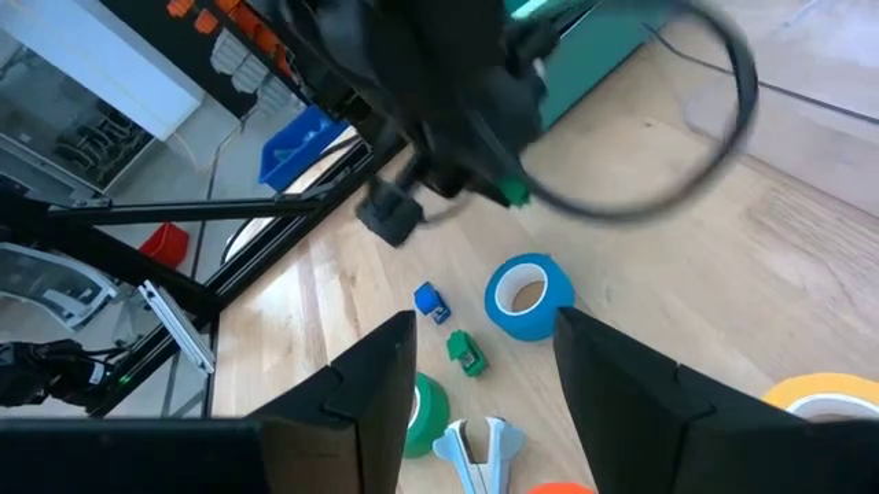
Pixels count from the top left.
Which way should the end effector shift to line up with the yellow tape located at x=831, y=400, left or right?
To line up with the yellow tape located at x=831, y=400, the gripper must shift right.
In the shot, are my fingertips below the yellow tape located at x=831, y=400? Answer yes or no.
No.
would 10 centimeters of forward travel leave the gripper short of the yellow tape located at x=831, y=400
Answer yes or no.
no
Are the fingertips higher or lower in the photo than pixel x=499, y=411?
In the photo, the fingertips appear higher than pixel x=499, y=411.
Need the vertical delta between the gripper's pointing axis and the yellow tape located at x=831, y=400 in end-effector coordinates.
In the wrist camera image, the vertical offset of the yellow tape located at x=831, y=400 from the gripper's pointing line is 7.4 centimeters down.
